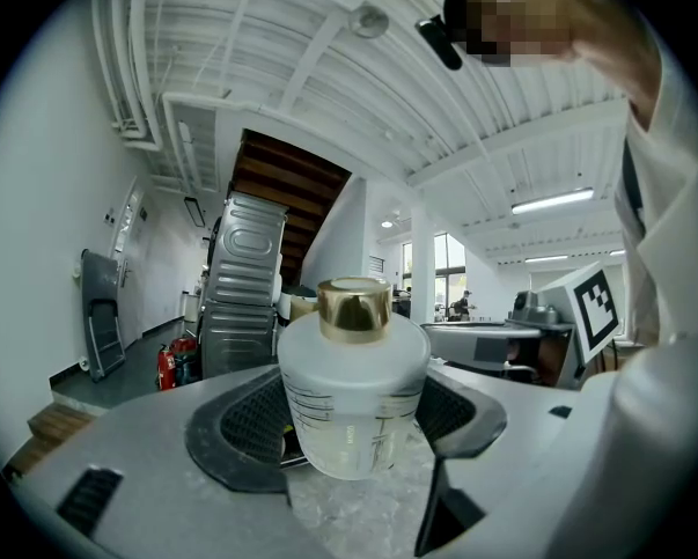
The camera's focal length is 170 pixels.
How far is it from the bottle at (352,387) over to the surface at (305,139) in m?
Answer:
1.86
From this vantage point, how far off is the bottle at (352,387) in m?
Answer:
0.06
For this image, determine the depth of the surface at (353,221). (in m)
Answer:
1.93
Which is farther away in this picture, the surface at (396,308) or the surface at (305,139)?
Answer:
surface at (396,308)
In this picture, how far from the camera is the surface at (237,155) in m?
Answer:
1.36
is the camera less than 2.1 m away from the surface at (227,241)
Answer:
Yes
